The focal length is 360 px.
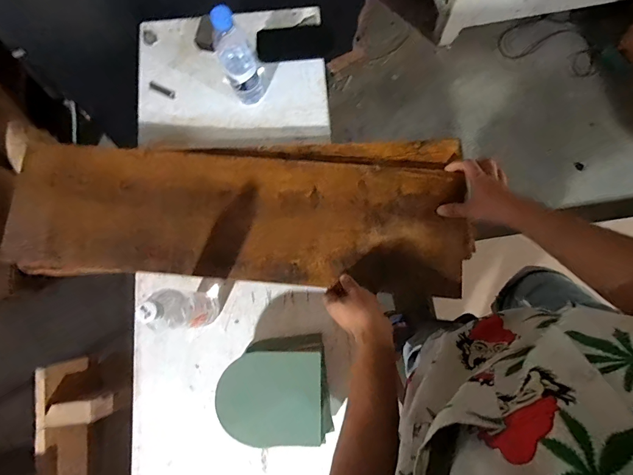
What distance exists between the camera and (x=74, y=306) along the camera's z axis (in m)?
1.67

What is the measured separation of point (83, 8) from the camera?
4.347 feet

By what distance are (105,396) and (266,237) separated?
0.46 metres

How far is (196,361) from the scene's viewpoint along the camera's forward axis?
69.6cm

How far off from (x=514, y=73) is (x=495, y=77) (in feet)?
0.27

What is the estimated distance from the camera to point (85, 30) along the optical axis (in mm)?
1359

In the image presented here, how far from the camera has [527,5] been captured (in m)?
1.46

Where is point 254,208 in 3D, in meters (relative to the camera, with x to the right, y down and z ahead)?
(-0.115, -0.055, 0.678)

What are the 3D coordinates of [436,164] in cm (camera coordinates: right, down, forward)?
(23.3, -14.2, 69.3)

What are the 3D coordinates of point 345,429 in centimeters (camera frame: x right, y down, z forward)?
(3.6, 24.3, 46.0)

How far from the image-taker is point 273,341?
664mm

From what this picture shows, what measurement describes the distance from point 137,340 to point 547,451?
2.245ft

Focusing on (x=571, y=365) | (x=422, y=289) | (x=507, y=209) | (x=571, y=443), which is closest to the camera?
(x=571, y=443)

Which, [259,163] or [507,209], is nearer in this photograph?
[507,209]

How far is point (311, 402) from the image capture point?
1.920ft

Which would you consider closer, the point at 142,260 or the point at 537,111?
the point at 142,260

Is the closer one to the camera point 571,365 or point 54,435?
point 571,365

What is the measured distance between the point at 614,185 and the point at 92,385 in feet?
6.86

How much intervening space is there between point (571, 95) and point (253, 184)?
1.66 meters

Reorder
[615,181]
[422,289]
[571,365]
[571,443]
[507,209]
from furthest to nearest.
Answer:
[615,181], [422,289], [507,209], [571,365], [571,443]

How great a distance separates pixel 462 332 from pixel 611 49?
5.917ft

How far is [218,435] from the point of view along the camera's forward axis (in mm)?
679

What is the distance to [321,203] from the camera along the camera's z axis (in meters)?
0.67
